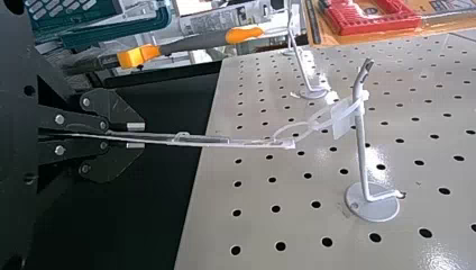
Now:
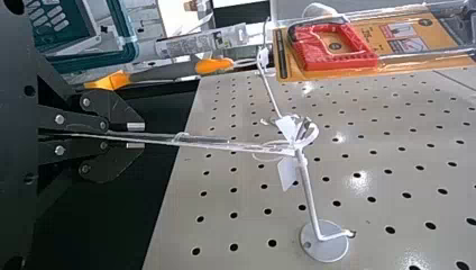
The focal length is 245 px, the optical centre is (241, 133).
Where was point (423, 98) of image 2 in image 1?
[466, 67]
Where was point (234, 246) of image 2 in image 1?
[275, 208]
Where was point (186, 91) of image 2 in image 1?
[209, 73]
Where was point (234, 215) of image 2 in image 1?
[272, 179]
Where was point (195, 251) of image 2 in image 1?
[236, 213]
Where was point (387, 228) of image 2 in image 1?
[441, 189]
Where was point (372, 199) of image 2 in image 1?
[419, 163]
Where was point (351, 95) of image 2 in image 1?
[384, 67]
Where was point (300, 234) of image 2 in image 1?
[345, 196]
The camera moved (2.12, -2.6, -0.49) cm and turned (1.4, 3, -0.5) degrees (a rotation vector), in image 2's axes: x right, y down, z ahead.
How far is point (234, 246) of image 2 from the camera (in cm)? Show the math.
In image 1: (275, 208)
Lens distortion: small
Without the rotation = (275, 208) rotated by (-1.4, -3, 0.5) degrees = (262, 214)
Disparity in y = 214 - 246 = -32 px
Pixels from centre = 214 - 133 = 81 px
Depth = (focal length * move down - pixels from centre * move ahead) / disparity = (245 * (-2.6) - 81 * (-0.49)) / (-32) = (-637 - (-39.69)) / (-32) = -597.31 / (-32) = 18.7 cm
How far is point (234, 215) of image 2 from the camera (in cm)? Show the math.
In image 1: (272, 179)
Lens distortion: small
Without the rotation = (272, 179) rotated by (-1.4, -3, 0.5) degrees = (259, 185)
Disparity in y = 185 - 215 = -30 px
Pixels from centre = 185 - 133 = 52 px
Depth = (focal length * move down - pixels from centre * move ahead) / disparity = (245 * (-2.6) - 52 * (-0.49)) / (-30) = (-637 - (-25.48)) / (-30) = -611.52 / (-30) = 20.4 cm
